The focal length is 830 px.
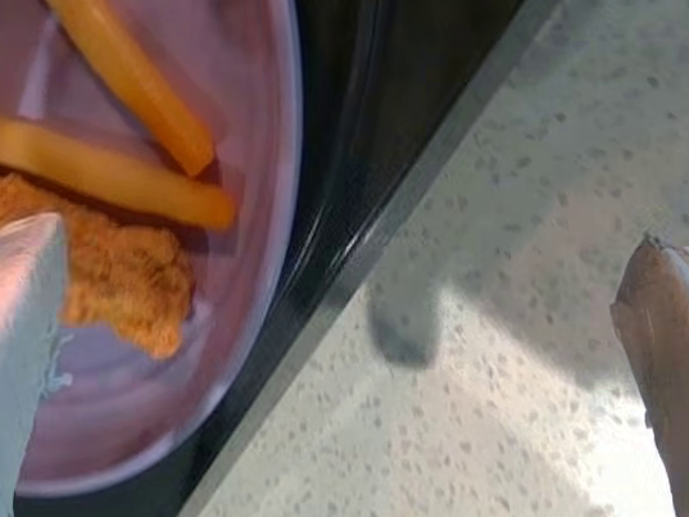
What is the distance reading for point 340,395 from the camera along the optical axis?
0.771ft

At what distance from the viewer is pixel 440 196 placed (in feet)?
0.687

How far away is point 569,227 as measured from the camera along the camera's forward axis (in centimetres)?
19.9

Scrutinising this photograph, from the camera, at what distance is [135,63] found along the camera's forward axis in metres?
0.170

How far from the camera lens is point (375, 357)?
22.7 cm

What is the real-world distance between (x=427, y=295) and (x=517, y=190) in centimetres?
3.5

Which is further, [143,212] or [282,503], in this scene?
[282,503]

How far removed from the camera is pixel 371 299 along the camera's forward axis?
22.3 centimetres

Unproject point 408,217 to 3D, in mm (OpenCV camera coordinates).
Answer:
(15, -10, 211)

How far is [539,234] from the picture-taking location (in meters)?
0.202

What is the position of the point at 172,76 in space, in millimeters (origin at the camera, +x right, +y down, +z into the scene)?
(-36, -38, 170)

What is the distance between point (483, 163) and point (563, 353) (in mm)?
50

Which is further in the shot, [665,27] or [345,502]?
[345,502]

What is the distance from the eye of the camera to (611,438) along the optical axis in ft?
0.682

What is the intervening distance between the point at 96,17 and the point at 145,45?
0.46 inches

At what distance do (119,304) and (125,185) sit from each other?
0.026 metres

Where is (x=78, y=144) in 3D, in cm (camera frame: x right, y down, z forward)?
(-5.8, -2.5, 17.7)

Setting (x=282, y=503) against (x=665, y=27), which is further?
(x=282, y=503)

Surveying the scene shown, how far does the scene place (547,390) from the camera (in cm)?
21.1

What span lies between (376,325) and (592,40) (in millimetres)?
88

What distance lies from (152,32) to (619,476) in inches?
6.01
